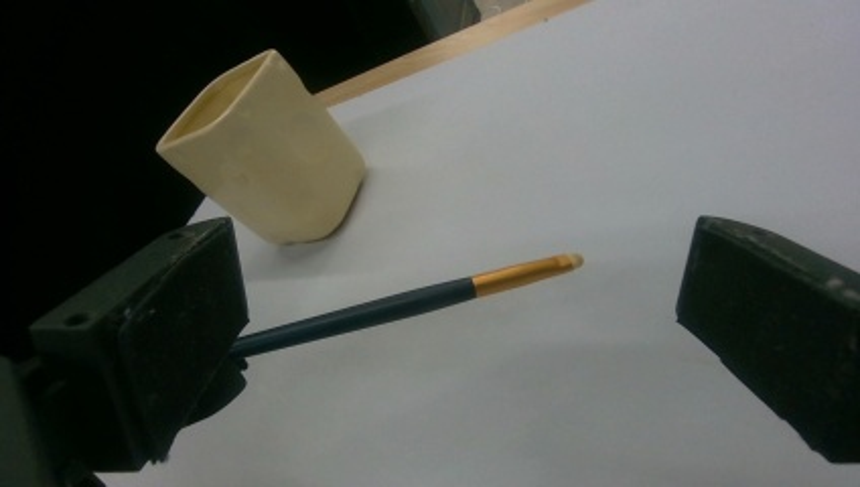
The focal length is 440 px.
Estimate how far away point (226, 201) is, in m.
0.311
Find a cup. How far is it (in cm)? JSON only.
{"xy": [254, 143], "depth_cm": 26.1}
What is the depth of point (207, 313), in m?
0.078
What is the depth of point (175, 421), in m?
0.068
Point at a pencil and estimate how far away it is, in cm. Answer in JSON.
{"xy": [437, 297], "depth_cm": 13.1}
